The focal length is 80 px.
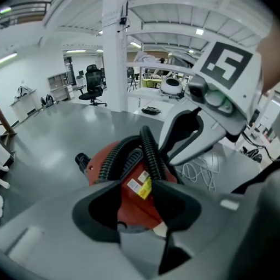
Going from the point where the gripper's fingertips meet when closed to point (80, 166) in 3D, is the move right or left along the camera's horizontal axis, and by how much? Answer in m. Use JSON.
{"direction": "left", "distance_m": 0.206}

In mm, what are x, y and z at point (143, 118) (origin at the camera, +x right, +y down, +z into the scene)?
(47, -324, 1209)

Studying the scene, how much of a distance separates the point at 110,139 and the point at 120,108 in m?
0.648

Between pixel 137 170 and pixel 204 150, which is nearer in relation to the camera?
pixel 204 150

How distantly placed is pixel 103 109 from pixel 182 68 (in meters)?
1.361

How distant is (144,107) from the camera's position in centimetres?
170.8

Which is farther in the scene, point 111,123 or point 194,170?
point 111,123

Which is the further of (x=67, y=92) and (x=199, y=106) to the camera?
(x=67, y=92)

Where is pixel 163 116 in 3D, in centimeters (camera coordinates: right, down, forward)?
(46.1, -45.8, 152.8)

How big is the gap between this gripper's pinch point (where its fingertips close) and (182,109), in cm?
13.3

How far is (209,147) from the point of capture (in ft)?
0.299

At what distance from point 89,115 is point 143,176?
1438 mm

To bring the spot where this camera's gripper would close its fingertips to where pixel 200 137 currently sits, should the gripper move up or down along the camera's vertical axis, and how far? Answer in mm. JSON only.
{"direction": "up", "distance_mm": 56}

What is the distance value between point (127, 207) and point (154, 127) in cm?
98.9

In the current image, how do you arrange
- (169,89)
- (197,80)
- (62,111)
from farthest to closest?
(62,111) > (169,89) > (197,80)

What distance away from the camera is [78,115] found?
124.3cm

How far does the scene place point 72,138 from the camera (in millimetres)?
857

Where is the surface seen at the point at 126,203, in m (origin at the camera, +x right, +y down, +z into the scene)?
(-0.029, 0.147, 0.162)

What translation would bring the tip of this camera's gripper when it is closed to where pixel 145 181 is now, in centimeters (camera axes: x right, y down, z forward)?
(1.4, 5.6, 9.0)

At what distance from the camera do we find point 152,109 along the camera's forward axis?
1559 mm

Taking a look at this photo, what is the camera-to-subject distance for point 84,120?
112.9cm

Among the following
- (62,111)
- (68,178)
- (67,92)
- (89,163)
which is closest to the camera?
(89,163)

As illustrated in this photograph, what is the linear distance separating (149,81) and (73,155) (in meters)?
3.255

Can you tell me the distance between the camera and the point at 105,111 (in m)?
1.336

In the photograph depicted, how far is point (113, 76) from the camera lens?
0.913m

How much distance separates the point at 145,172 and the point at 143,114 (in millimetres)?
1416

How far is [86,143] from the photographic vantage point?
818 millimetres
